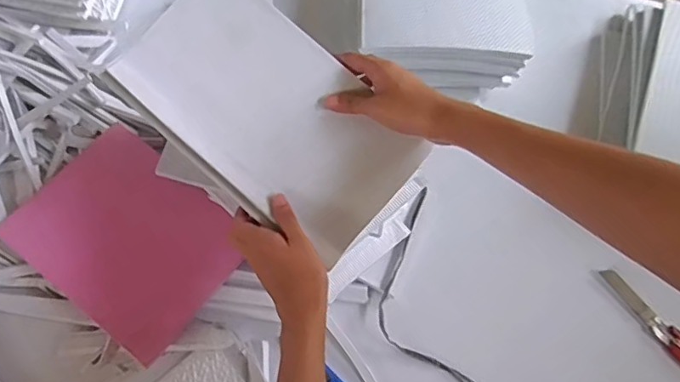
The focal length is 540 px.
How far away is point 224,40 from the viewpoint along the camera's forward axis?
18.71 inches

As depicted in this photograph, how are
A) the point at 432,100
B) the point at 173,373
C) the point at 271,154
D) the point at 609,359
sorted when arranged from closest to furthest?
the point at 432,100
the point at 271,154
the point at 173,373
the point at 609,359

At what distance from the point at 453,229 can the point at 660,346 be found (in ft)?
0.88

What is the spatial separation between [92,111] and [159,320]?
1.029 ft

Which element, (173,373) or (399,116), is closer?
(399,116)

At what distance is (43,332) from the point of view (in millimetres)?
621

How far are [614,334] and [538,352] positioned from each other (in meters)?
0.09

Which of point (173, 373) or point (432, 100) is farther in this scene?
point (173, 373)

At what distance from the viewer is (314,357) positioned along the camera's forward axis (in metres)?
0.39

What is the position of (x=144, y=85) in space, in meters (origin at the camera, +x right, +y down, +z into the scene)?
(-0.179, -0.096, 0.465)

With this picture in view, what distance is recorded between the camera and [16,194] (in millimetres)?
693

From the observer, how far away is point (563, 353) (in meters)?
0.71

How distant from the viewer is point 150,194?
64.4cm

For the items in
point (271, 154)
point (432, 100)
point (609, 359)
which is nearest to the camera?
point (432, 100)

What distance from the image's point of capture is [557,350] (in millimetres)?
712

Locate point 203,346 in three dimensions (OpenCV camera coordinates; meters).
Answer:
(-0.168, 0.188, 0.637)

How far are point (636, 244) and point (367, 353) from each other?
1.247ft

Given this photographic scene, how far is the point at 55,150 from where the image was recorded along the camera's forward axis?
2.342ft

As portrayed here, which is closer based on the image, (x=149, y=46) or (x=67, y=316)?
(x=149, y=46)

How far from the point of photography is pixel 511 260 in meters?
0.73

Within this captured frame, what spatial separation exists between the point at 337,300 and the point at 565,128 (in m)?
0.41

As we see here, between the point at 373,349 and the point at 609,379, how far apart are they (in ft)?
0.94

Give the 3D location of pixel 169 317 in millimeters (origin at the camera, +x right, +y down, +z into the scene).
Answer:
(-210, 154, 634)
